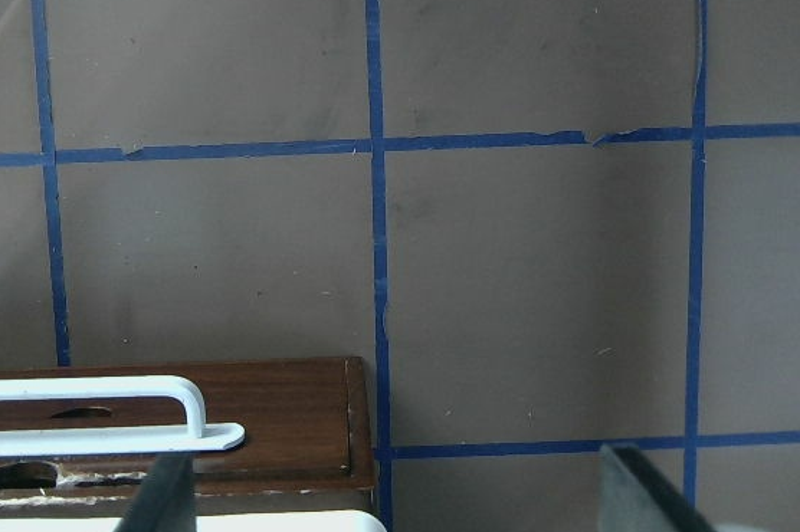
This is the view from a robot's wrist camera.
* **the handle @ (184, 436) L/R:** Left
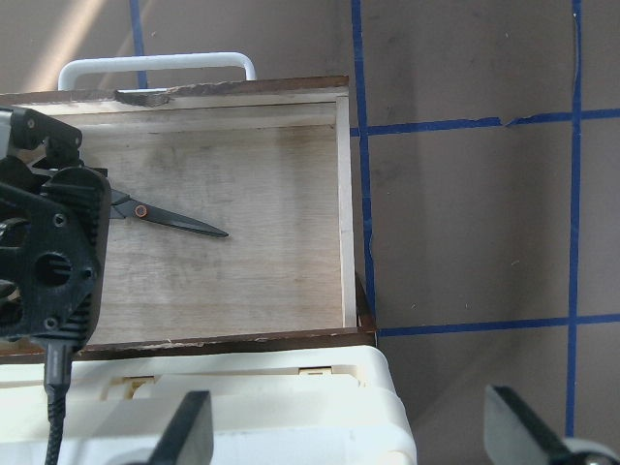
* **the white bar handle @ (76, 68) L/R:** Left
